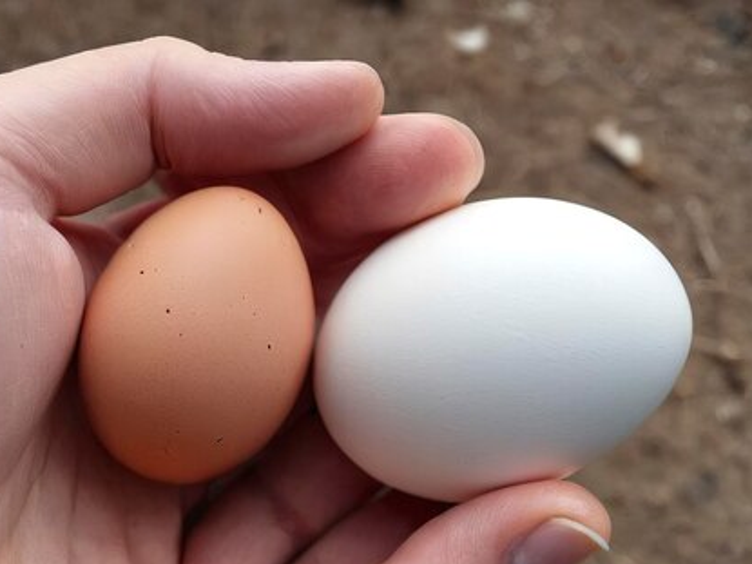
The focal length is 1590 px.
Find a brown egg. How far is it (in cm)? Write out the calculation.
Position in the image: (196, 336)
Opposite edges: (153, 477), (247, 191)
Apparent size = √((247 − 153)² + (477 − 191)²) = 301 px
Real size ≈ 4.6 cm
Distance = focal length × real size / apparent size = 1590 × 4.6 / 301 = 24.3 cm
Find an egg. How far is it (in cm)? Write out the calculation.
Position in the image: (501, 347)
Opposite edges: (319, 405), (682, 289)
Apparent size = √((682 − 319)² + (405 − 289)²) = 381 px
Real size ≈ 5.7 cm
Distance = focal length × real size / apparent size = 1590 × 5.7 / 381 = 23.8 cm
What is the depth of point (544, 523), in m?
0.232
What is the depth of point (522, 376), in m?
0.235
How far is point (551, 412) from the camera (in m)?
0.237
